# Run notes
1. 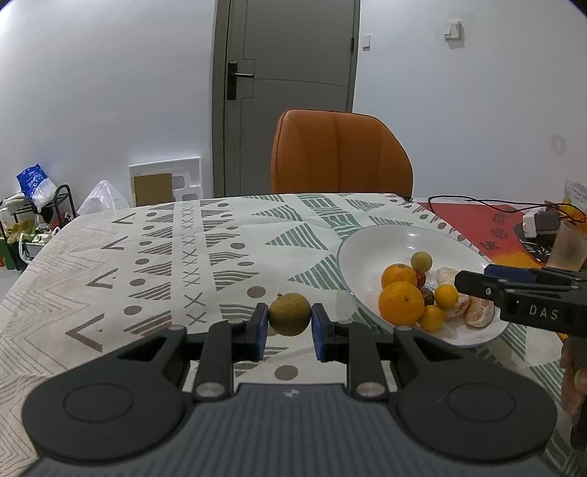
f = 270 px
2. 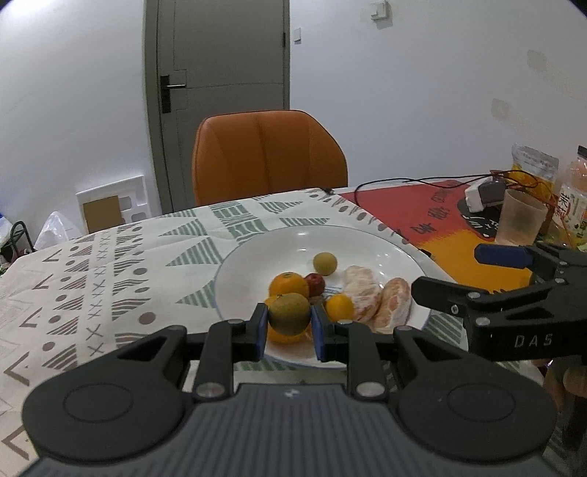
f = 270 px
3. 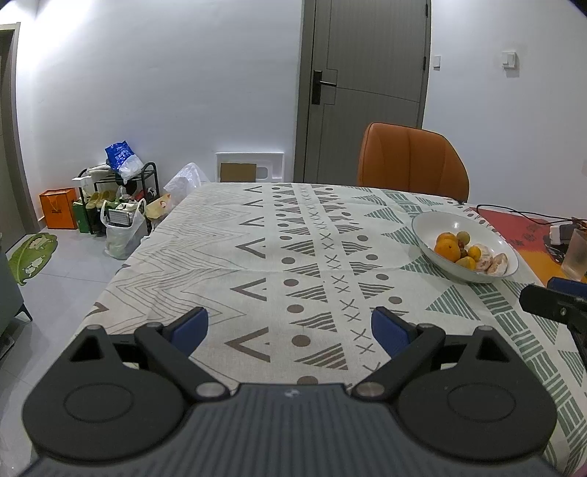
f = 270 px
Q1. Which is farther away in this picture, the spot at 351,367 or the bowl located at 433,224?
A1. the bowl located at 433,224

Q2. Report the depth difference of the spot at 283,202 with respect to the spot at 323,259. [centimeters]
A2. approximately 16.1 cm

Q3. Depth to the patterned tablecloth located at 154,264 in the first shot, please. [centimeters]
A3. approximately 29.6 cm

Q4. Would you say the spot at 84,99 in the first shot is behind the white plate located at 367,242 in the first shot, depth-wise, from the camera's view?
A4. yes

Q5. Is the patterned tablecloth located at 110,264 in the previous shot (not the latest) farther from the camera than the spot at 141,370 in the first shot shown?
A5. yes

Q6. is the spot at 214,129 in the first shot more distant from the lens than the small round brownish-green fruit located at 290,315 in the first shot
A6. yes

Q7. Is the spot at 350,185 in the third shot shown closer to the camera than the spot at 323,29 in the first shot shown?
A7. no

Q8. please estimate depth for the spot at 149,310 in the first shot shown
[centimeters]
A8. approximately 22.6 cm

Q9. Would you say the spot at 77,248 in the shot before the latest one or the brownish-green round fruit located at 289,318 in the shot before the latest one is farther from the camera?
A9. the spot at 77,248 in the shot before the latest one

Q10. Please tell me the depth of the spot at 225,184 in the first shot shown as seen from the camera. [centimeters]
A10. approximately 163.9 cm

